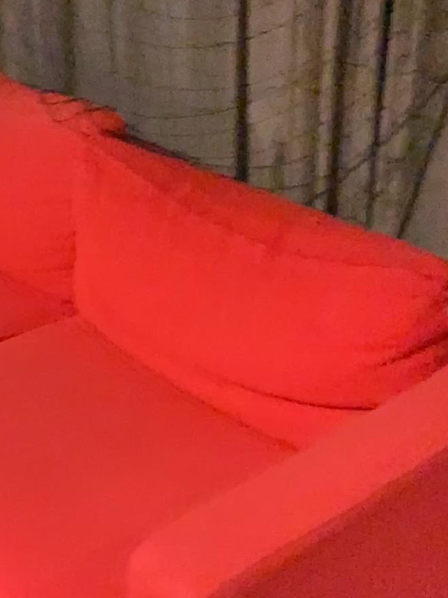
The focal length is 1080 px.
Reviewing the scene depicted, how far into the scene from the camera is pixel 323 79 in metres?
2.07

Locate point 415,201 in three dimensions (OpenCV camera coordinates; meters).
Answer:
(0.35, -0.18, 2.03)

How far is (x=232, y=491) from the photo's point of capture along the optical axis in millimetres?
1339

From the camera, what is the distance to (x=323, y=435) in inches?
58.2

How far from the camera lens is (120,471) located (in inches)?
67.3

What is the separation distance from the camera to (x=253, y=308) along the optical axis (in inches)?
71.6

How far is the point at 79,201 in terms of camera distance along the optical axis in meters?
2.08

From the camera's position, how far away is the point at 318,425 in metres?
1.68

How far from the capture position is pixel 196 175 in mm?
2065

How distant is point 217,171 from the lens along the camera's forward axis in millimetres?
2468
